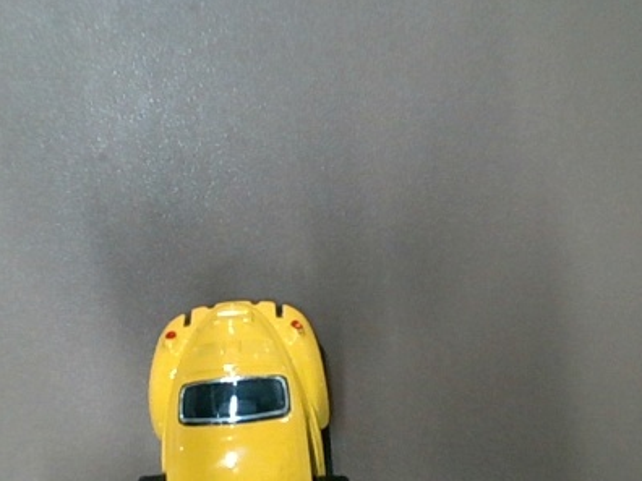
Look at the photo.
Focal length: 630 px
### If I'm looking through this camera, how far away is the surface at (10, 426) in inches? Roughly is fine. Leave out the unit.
7

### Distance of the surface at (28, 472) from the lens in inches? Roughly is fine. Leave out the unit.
7

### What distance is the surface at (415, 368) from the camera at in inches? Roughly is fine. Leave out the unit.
7

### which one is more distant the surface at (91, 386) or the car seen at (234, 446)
surface at (91, 386)

